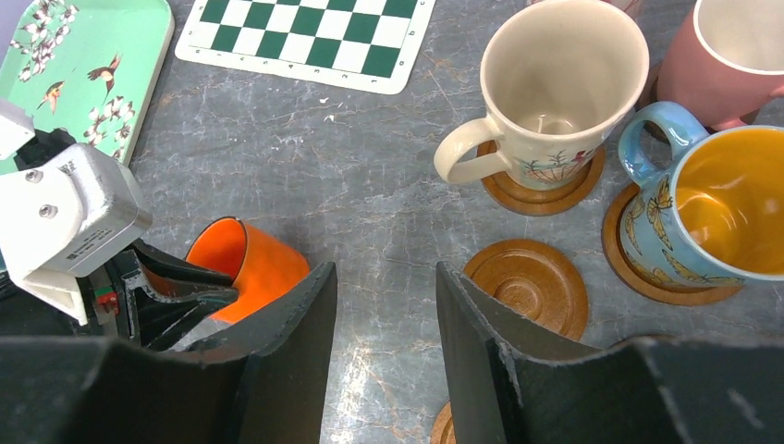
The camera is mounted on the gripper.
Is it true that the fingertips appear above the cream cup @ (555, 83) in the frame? No
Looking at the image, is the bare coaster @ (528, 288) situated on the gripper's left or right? Right
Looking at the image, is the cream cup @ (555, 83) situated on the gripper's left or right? Right
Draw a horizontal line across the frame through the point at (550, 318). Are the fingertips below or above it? Above
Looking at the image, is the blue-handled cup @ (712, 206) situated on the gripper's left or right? Right
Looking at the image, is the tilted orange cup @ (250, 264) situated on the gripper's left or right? Left
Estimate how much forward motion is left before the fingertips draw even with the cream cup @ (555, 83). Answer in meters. 0.20 meters
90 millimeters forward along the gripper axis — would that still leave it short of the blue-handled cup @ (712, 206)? Yes
